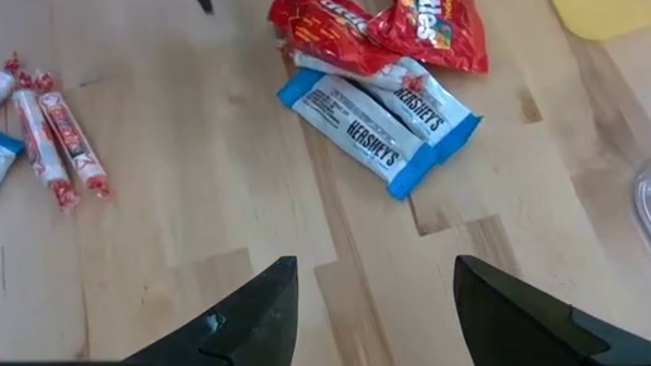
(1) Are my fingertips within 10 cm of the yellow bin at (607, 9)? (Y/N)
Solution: N.
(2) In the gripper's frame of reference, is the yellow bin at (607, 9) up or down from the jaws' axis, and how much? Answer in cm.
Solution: 8.2 cm up.
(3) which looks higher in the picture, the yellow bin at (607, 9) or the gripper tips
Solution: The yellow bin at (607, 9).
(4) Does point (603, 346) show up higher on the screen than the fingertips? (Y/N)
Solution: N.
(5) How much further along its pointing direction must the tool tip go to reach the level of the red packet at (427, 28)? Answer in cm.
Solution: 15.2 cm.
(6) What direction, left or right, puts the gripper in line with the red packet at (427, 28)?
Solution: Right.
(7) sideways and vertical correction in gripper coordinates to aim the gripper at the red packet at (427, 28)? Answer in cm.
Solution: 3.3 cm right and 7.0 cm up.
